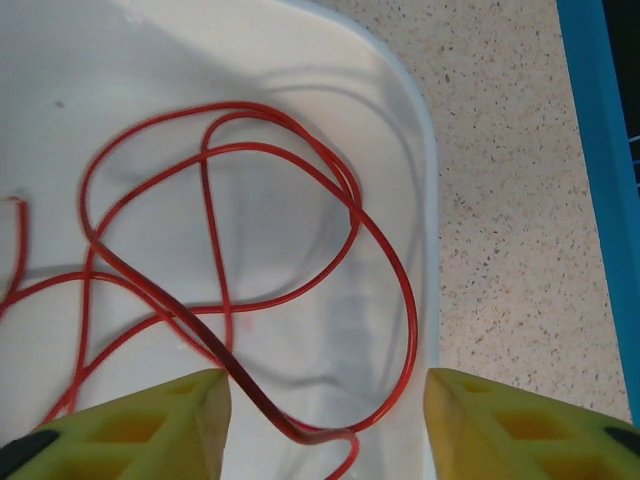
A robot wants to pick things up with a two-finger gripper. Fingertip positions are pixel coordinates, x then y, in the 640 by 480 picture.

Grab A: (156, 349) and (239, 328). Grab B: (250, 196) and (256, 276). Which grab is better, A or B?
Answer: A

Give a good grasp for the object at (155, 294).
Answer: [[162, 360], [216, 283]]

